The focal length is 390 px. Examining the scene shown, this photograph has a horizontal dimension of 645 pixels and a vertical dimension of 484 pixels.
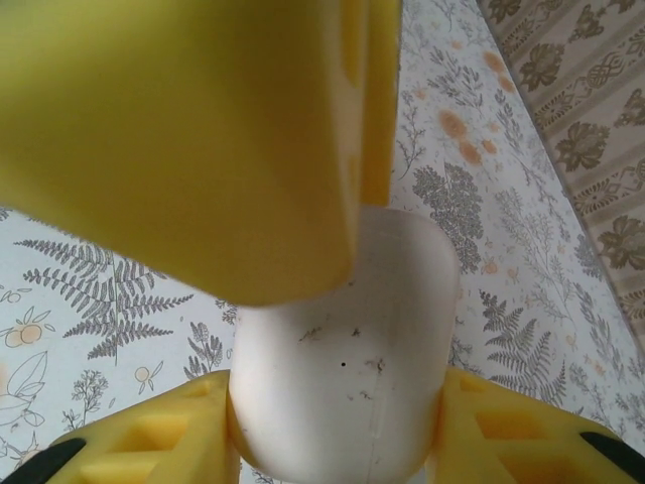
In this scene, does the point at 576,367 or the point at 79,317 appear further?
the point at 576,367

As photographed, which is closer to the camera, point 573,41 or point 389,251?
point 389,251

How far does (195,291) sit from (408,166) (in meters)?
0.249

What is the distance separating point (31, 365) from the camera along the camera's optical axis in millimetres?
223

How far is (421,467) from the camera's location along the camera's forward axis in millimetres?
79

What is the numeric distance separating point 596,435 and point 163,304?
0.829 ft

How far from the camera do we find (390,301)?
7.2cm

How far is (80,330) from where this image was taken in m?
0.239

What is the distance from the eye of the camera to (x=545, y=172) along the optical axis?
503 mm

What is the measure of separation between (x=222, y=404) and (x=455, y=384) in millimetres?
47

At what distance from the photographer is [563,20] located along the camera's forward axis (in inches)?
21.37

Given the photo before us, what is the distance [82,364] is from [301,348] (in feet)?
0.722

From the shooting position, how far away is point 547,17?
564 millimetres

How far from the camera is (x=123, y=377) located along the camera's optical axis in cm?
23.8

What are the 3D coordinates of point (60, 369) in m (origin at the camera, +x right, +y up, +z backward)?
(-0.154, -0.075, -0.227)

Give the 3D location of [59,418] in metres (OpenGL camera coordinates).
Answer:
(-0.149, -0.099, -0.218)

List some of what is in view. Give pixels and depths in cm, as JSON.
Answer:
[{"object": "white rounded-square plastic charging case", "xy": [343, 344], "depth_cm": 7.2}]

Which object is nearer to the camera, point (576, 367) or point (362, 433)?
point (362, 433)
